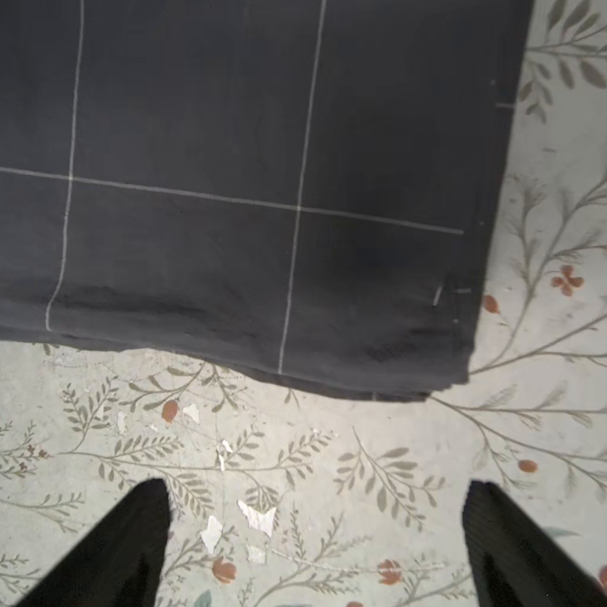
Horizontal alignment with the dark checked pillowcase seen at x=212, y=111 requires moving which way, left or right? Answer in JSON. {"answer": "left"}
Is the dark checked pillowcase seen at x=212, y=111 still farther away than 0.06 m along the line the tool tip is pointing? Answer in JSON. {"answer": true}
